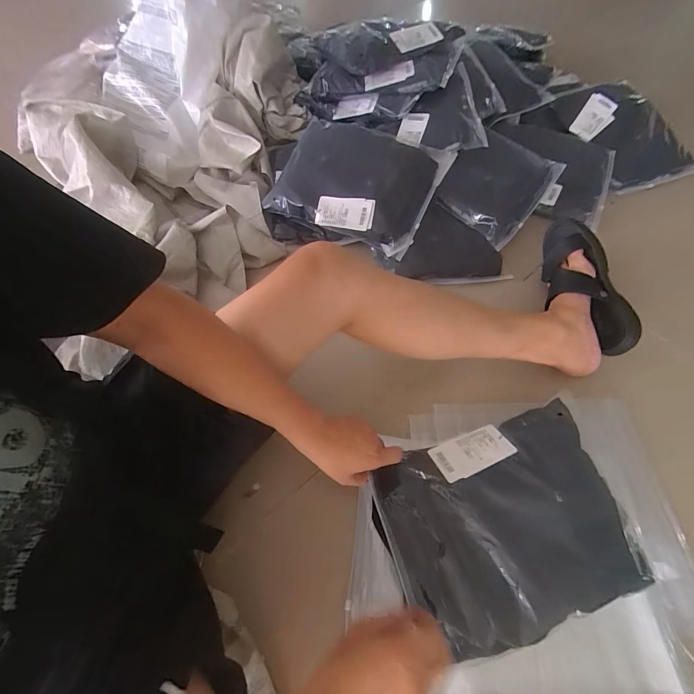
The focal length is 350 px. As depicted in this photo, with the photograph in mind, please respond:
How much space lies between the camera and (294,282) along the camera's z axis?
1.645 ft

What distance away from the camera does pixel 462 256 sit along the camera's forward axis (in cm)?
79.0

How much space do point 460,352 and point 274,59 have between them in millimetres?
848

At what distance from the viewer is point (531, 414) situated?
59.0 centimetres

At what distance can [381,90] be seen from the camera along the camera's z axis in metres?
0.895

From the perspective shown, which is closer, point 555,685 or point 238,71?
point 555,685

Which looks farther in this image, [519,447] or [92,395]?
[519,447]

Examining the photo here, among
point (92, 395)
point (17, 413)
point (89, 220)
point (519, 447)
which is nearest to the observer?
point (17, 413)

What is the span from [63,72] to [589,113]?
1561mm

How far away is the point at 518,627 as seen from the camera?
0.441 metres

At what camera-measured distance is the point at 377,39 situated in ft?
2.933

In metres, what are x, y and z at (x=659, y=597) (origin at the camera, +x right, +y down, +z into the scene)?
(0.435, 0.349, 0.494)

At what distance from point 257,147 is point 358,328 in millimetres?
584

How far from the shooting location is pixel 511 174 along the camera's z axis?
32.66 inches

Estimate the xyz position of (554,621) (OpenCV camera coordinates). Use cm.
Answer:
(26.0, 34.4, 44.4)

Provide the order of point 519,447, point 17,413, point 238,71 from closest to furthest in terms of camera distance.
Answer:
point 17,413
point 519,447
point 238,71

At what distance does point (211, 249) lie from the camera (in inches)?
29.35

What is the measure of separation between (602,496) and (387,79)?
1.002 meters

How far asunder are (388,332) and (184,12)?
3.010ft

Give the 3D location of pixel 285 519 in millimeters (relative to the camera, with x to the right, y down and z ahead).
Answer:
(-98, 275, 564)

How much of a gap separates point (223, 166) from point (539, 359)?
0.834m

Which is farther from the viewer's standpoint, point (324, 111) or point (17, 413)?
point (324, 111)

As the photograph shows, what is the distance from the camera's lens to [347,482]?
1.663 feet
